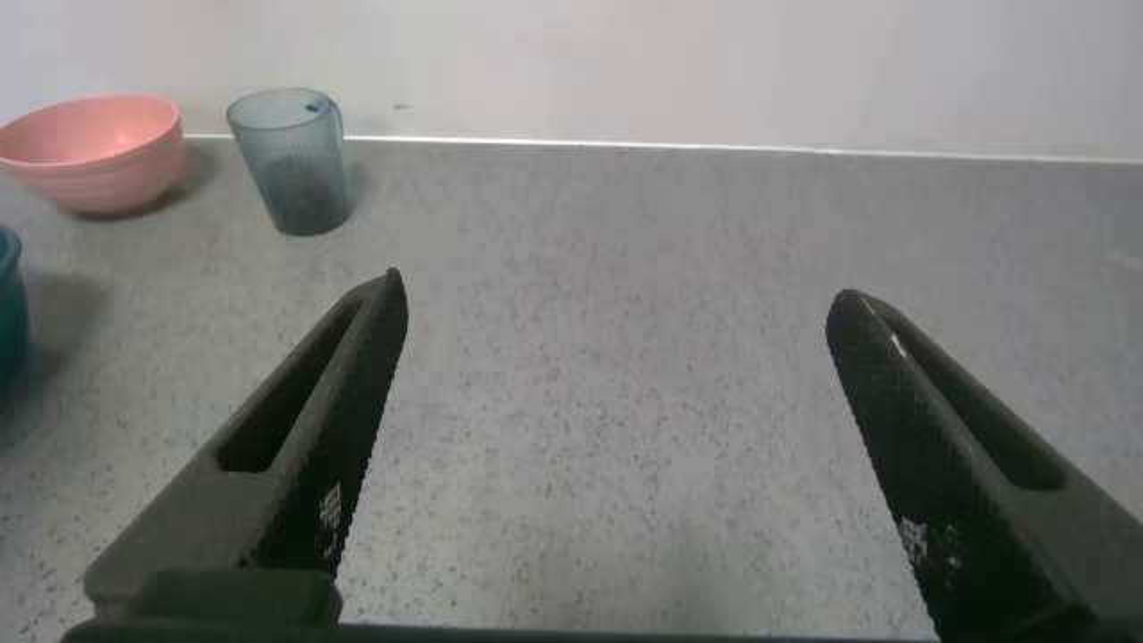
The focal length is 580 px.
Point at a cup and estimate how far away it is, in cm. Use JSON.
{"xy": [293, 161], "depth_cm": 49.0}
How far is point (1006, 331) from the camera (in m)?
0.480
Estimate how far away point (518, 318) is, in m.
0.468
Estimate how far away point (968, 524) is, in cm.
7.9
